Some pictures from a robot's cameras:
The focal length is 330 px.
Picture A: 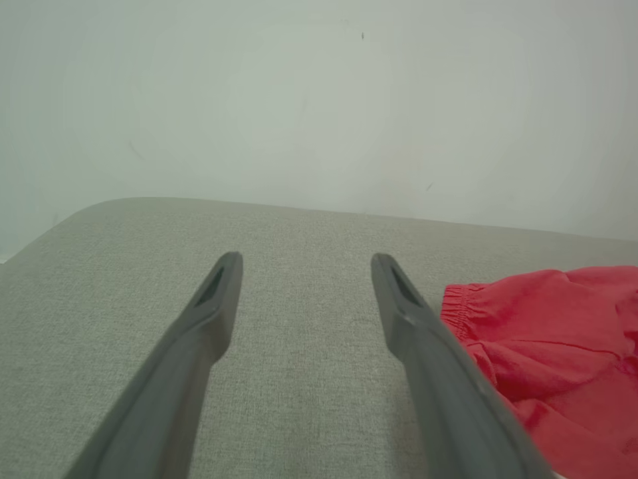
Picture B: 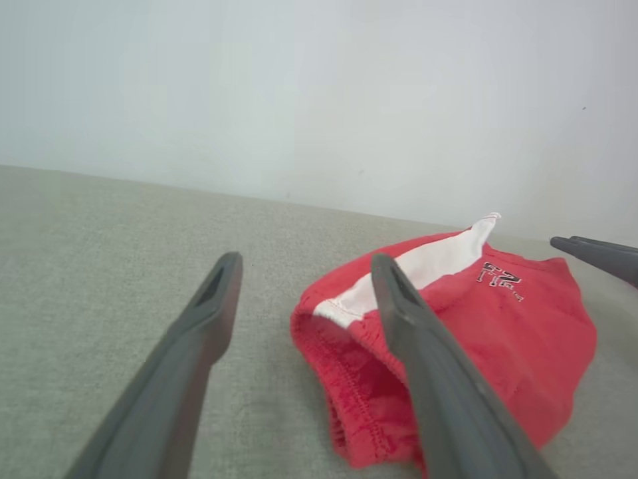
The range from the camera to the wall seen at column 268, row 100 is 0.48 m.
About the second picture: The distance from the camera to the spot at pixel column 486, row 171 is 0.64 m.
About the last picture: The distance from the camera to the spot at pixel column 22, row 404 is 0.13 m.
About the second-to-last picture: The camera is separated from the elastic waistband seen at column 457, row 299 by 0.27 m.
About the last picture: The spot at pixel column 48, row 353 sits 0.15 m from the camera.
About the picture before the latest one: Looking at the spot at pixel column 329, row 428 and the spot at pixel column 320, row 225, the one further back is the spot at pixel column 320, row 225.
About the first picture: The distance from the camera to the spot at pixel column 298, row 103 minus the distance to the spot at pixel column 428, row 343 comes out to 0.51 m.
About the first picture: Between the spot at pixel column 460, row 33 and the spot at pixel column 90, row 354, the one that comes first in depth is the spot at pixel column 90, row 354.
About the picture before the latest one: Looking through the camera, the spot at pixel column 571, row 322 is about 0.25 m away.
